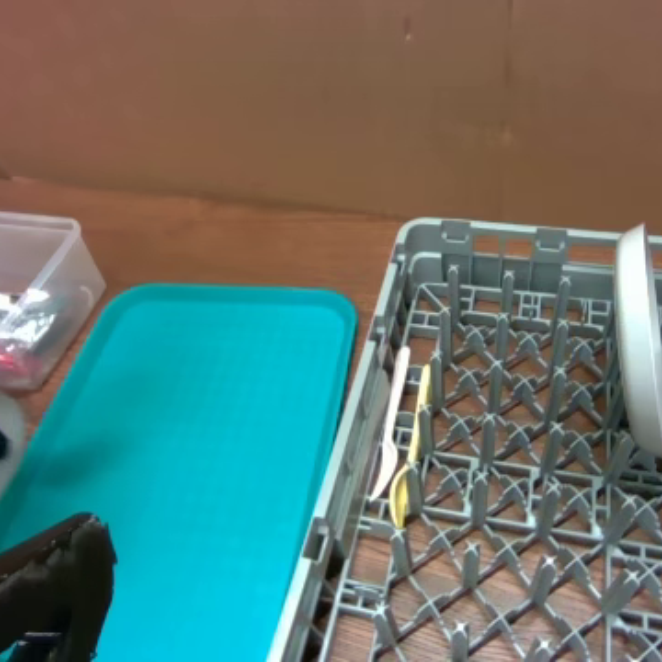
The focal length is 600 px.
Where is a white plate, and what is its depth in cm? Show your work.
Position in the image: (639, 322)
Edges: (627, 232), (653, 453)
Size in the image = sqrt((653 - 627)**2 + (453 - 232)**2) = 223 px
Actual size ~ 15.8 cm
Distance = focal length * actual size / size in the image = 600 * 15.8 / 223 = 42.5 cm
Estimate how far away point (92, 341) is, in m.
0.666
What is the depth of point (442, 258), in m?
0.612
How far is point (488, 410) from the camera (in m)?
0.558
